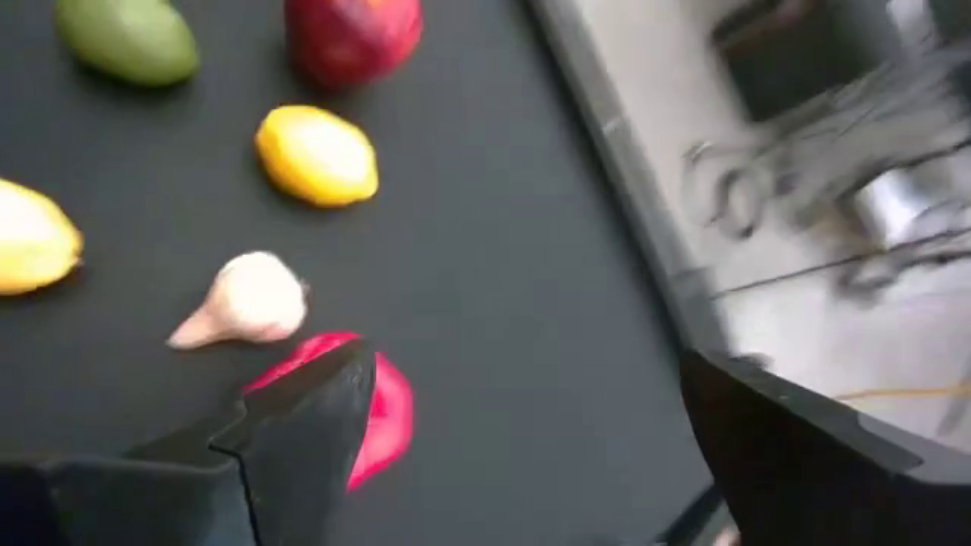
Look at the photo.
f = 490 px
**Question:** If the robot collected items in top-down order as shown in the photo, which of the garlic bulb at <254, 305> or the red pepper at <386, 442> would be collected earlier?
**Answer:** the garlic bulb

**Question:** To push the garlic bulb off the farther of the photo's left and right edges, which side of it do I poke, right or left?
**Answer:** left

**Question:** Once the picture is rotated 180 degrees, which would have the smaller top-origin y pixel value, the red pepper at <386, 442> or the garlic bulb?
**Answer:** the red pepper

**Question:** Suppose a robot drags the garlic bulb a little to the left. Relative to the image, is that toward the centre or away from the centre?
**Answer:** away from the centre

